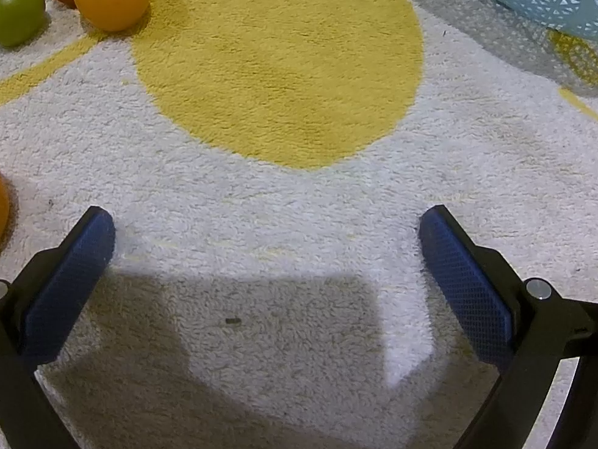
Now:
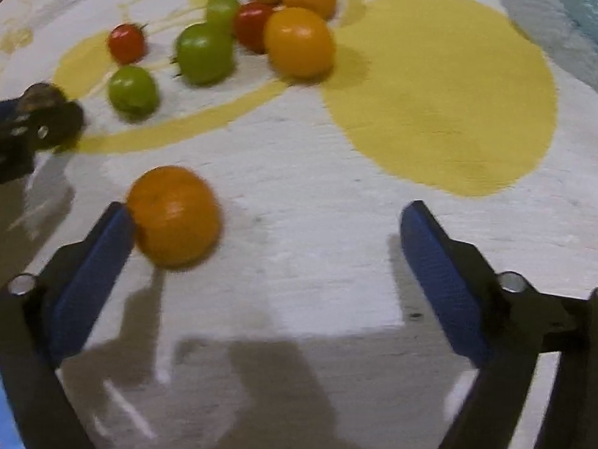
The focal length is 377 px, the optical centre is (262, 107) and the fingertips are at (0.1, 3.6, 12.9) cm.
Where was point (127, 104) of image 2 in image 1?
out of view
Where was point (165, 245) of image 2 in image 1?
out of view
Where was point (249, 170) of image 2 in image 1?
[47, 144]
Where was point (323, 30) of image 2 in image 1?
out of view
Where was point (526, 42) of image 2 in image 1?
out of view
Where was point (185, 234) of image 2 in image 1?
out of view
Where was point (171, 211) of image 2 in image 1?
out of view
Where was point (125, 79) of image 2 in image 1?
out of view
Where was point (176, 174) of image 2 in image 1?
out of view
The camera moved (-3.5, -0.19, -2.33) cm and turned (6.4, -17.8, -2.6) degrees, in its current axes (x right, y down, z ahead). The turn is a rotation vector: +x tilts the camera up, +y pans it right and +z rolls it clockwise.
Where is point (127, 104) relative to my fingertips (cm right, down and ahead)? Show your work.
Same point in image 1: out of view, so can't triangulate
Depth by eye ≈ 19.7 cm
Right of the camera ≈ -7.4 cm
Down from the camera ≈ -0.1 cm
From the fingertips = (right, down, depth) - fingertips = (-7.4, -0.1, 19.7) - (0.1, 3.6, 12.9) = (-7.5, -3.7, 6.8) cm
Would the fingertips close on that exact spot? no
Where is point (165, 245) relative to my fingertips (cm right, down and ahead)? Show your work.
Same point in image 1: out of view, so can't triangulate
Depth by eye ≈ 13.0 cm
Right of the camera ≈ -3.6 cm
Down from the camera ≈ 5.1 cm
From the fingertips = (right, down, depth) - fingertips = (-3.6, 5.1, 13.0) - (0.1, 3.6, 12.9) = (-3.7, 1.5, 0.1) cm
Would the fingertips close on that exact spot? maybe
